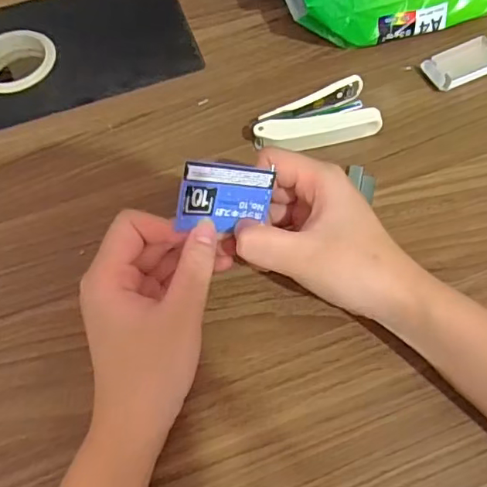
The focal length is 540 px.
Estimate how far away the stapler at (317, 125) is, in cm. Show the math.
Edges: (251, 132), (363, 85)
Physical span ≈ 9.0 cm
Span in the image = sqrt((363 - 251)^2 + (132 - 85)^2) = 121 px
Distance = focal length * physical span / span in the image = 540 * 9.0 / 121 = 40.2 cm
